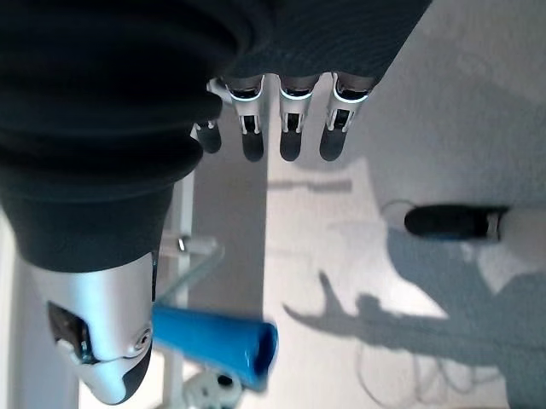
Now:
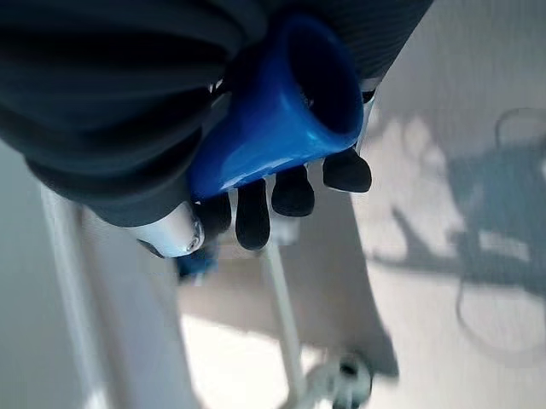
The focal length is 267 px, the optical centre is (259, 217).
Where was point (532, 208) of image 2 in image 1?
[393, 259]
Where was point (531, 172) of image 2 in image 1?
[398, 233]
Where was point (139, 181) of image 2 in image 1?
on the gripper
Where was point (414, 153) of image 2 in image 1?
[325, 197]
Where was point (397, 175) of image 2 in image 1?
[310, 210]
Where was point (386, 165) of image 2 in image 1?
[303, 200]
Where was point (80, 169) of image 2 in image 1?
on the gripper
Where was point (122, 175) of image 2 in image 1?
on the gripper
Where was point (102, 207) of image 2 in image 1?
on the gripper
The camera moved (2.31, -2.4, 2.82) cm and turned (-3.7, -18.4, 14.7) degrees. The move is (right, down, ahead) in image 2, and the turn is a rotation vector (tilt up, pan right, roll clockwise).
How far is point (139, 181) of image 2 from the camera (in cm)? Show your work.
Same point in image 1: it moves with the camera, so can't triangulate
Depth by eye ≈ 7.3 cm
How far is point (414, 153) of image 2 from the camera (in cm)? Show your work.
Same point in image 1: (325, 197)
Lens distortion: small
Without the rotation = (325, 197) rotated by (3.7, 18.4, -14.7) degrees = (416, 145)
Disparity in y = 145 - 153 = -8 px, too small to triangulate
Depth by eye ≈ 48.7 cm
